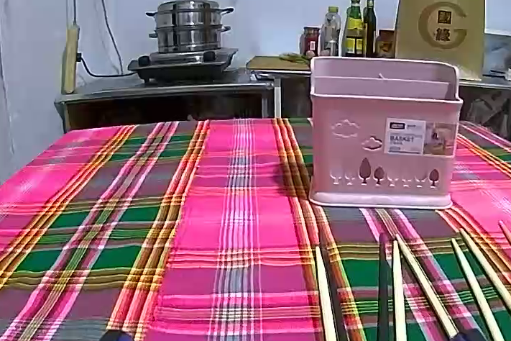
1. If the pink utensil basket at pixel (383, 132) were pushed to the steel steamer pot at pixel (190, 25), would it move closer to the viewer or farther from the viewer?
Farther.
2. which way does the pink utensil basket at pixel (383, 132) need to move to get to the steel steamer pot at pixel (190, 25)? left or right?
Left.
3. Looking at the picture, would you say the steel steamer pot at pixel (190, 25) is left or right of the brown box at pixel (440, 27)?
Left.
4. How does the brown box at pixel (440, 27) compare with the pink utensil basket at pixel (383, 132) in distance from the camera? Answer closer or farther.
Farther.
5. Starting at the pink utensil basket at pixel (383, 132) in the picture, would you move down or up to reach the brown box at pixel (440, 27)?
Up.
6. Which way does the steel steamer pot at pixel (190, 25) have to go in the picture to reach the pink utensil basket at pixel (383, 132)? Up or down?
Down.
